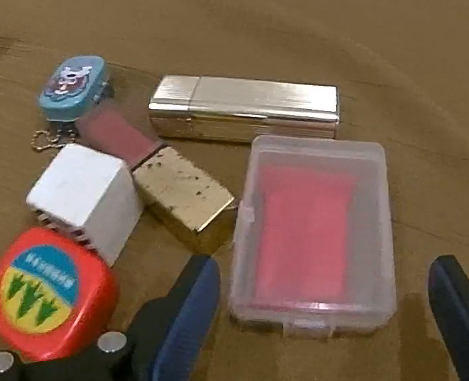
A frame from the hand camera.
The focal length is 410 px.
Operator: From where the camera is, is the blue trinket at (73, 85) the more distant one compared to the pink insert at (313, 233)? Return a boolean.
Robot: True
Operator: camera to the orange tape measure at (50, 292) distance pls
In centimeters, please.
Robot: The depth is 12.5 cm.
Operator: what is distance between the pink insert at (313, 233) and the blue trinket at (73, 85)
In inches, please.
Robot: My estimate is 5.1 in.
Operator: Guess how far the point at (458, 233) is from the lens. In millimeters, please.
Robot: It's 146 mm away.
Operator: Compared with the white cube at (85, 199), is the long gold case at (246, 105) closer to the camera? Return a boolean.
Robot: False
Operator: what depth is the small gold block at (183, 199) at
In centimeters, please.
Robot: Roughly 14.3 cm.
